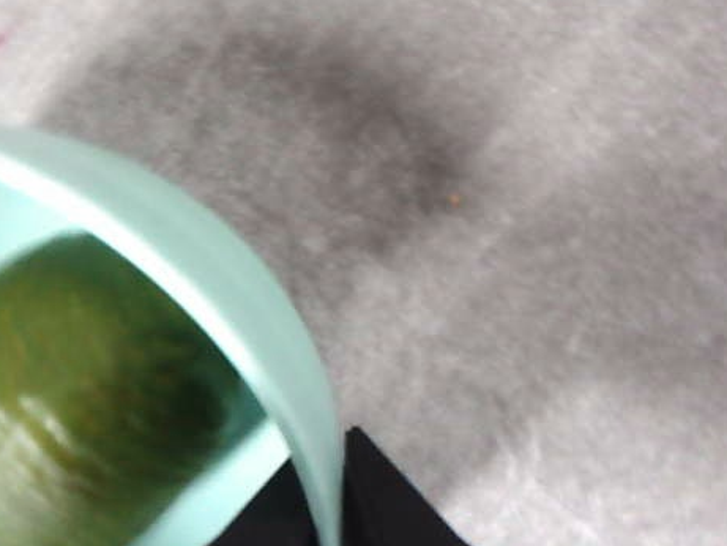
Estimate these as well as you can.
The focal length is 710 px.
The avocado at x=35, y=425 is at a depth of 102 millimeters.
Seen from the camera, the spot at pixel x=450, y=48 lies at a depth of 128 millimeters.
From the look of it, the spot at pixel x=478, y=343 is 141 millimeters from the camera.
The spot at pixel x=287, y=207 sits 141 millimeters from the camera.
From the look of it, the spot at pixel x=43, y=185 is 75 millimeters from the camera.
The distance from the camera to the spot at pixel x=115, y=41 is 139 millimeters.
The image puts the spot at pixel x=723, y=542 at a depth of 142 millimeters.
The depth of the spot at pixel x=557, y=199 is 131 millimeters.
